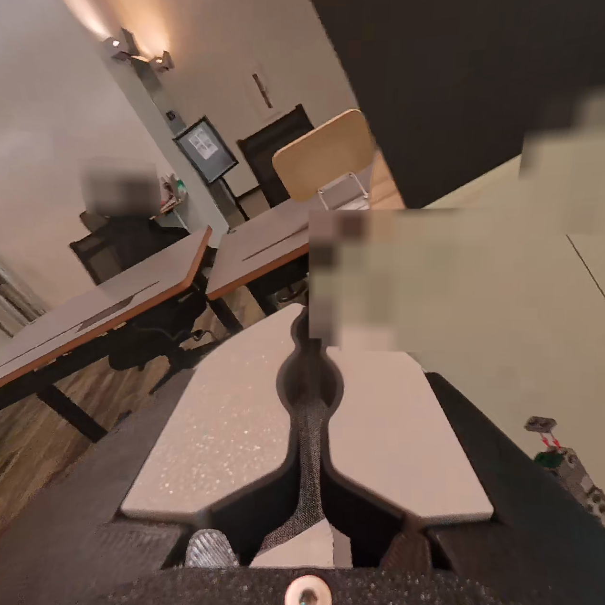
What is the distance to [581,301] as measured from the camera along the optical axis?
0.479ft

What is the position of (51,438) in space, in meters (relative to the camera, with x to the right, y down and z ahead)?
(-1.751, 0.971, 2.684)

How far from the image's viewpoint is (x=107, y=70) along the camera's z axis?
147.02 inches

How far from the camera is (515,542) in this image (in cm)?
5.6

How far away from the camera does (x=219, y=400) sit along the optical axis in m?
0.084

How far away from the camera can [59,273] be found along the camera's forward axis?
4.437m

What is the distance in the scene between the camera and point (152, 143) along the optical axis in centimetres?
399.8

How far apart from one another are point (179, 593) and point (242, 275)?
1414 millimetres

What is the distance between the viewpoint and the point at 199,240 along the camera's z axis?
1863 mm

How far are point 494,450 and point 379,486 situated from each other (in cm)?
2.5

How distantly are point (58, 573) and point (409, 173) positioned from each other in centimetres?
17.5

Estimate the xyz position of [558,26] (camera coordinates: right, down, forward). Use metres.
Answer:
(0.103, -0.109, 0.161)

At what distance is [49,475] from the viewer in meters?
2.268

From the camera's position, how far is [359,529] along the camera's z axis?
0.067 metres

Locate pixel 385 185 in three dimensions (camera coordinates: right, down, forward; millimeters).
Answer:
(38, -51, 178)

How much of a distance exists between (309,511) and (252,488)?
121.2 cm
